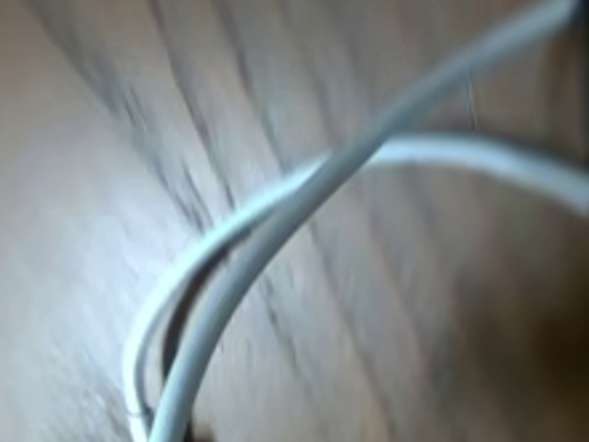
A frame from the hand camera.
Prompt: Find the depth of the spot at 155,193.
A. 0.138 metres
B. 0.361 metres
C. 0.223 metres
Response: A

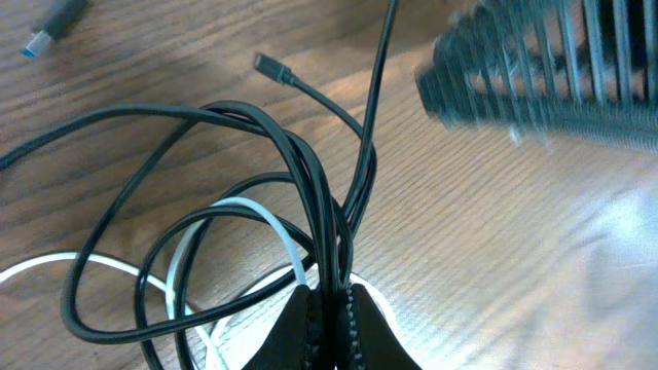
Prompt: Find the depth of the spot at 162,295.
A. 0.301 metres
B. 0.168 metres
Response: B

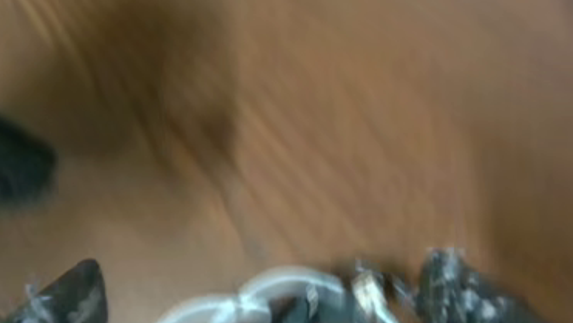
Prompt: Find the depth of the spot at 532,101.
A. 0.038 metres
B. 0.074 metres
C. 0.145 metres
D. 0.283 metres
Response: D

